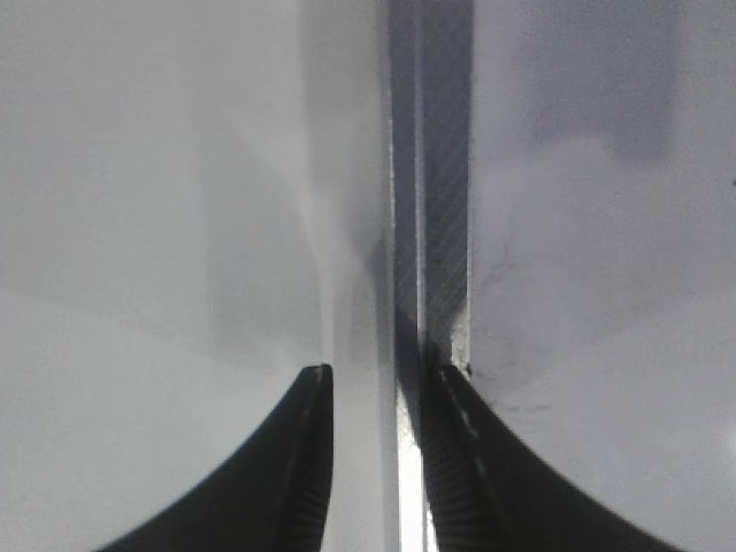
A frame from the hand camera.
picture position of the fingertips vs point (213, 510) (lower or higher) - higher
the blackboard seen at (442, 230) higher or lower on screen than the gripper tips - higher
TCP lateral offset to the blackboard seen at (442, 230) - 0.012m to the right
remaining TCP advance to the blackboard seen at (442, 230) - 0.005m
